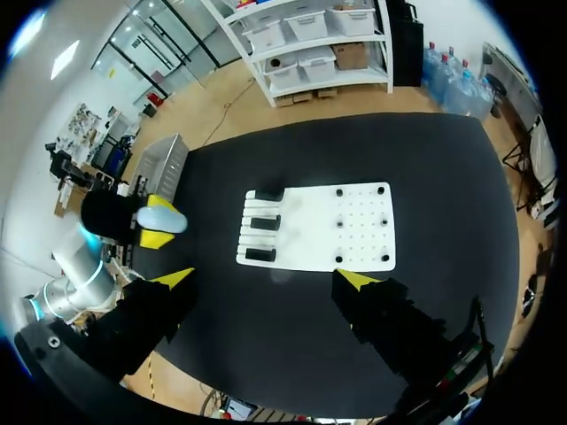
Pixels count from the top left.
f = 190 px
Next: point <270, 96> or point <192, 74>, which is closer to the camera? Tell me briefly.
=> Of point <270, 96> and point <192, 74>, nearest the camera position is point <270, 96>.
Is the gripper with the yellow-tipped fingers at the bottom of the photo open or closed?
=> The gripper is open, with its two fingers spread apart.
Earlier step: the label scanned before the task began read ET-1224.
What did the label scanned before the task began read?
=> ET-1224
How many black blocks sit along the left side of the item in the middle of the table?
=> Three
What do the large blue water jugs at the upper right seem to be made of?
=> They seem to be made of clear, bluish plastic.
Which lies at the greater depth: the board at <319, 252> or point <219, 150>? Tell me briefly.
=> Measured from the camera, the farther of the board at <319, 252> and point <219, 150> is point <219, 150>.
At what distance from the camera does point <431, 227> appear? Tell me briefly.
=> Point <431, 227> appears at a camera distance of 0.244 m.
